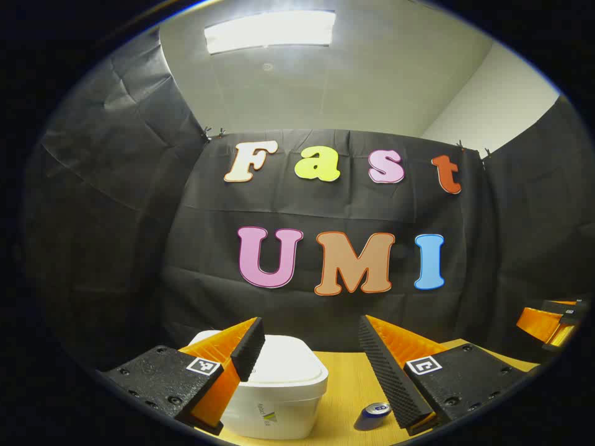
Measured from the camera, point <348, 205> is 82.4 cm away.
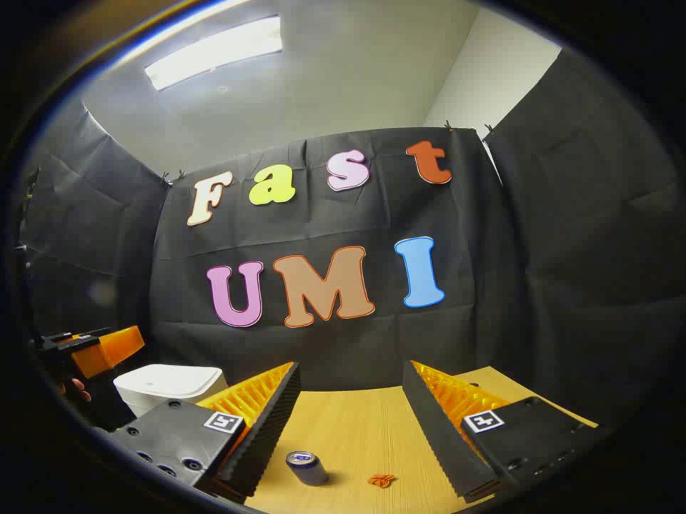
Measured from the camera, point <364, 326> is 83.3 cm away.
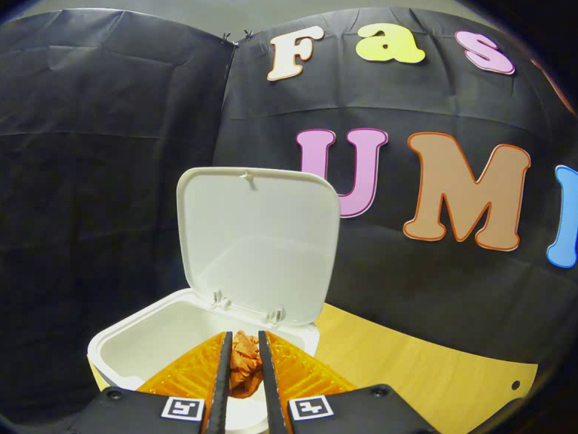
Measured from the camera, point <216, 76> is 98.3 cm away.
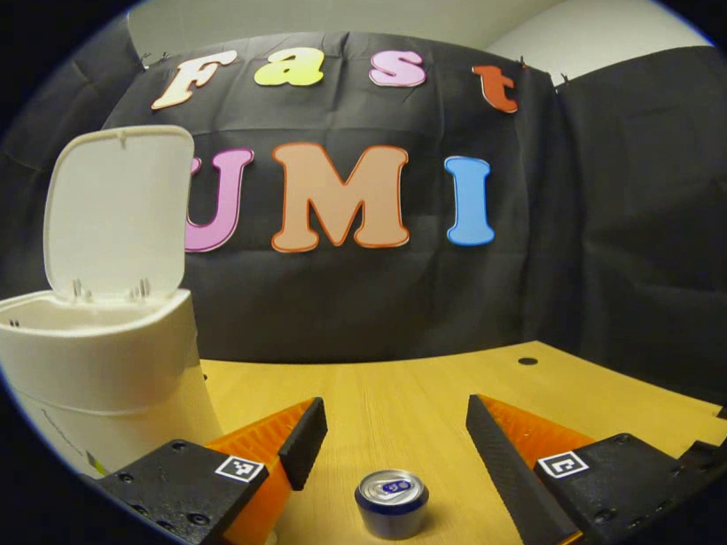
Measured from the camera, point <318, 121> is 64.1 cm away.
